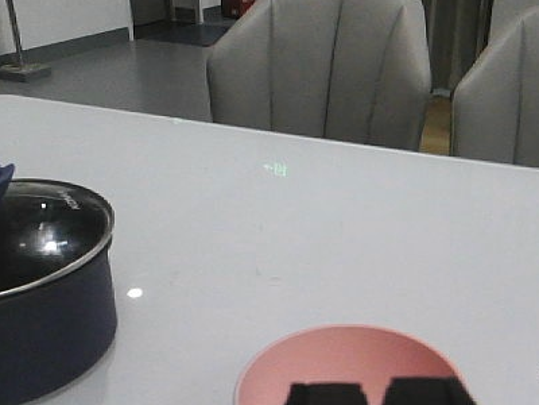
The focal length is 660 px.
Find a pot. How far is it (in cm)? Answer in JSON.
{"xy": [23, 299], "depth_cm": 40.8}
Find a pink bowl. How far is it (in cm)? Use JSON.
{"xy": [365, 355], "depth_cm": 44.0}
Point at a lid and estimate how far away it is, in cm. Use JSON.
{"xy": [47, 227], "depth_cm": 46.2}
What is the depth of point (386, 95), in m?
1.336
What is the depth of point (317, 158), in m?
0.892
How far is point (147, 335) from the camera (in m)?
0.516
